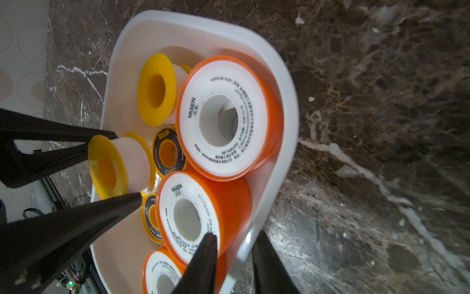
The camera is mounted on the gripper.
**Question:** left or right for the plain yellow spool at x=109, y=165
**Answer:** The plain yellow spool at x=109, y=165? left.

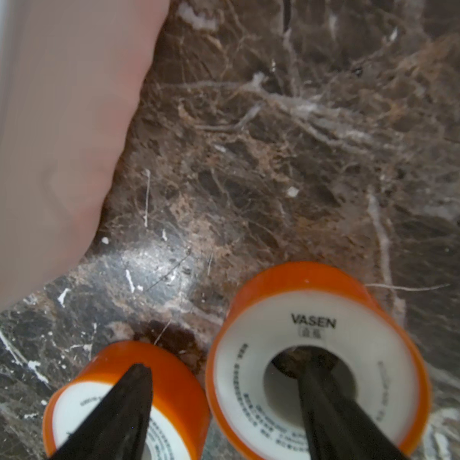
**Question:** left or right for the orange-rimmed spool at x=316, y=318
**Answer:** The orange-rimmed spool at x=316, y=318? right.

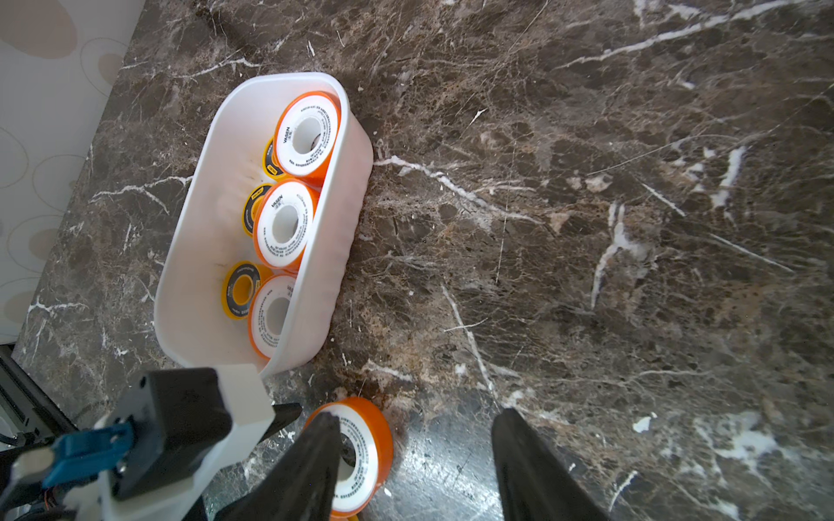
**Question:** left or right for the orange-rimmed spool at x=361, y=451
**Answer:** The orange-rimmed spool at x=361, y=451? left.

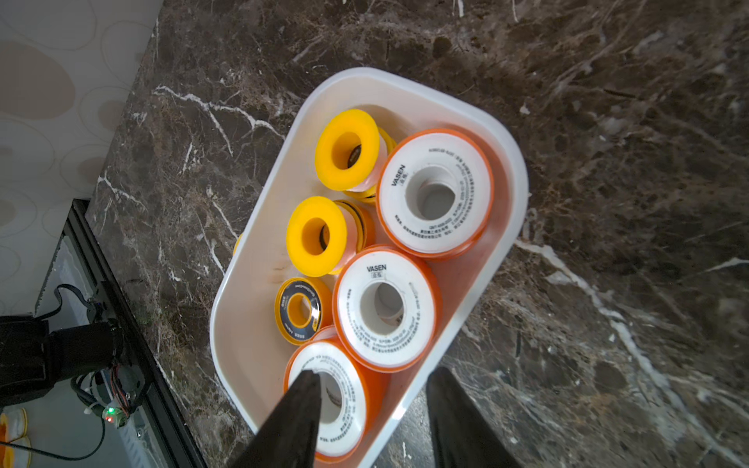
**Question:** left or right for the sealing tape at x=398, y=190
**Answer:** The sealing tape at x=398, y=190? right.

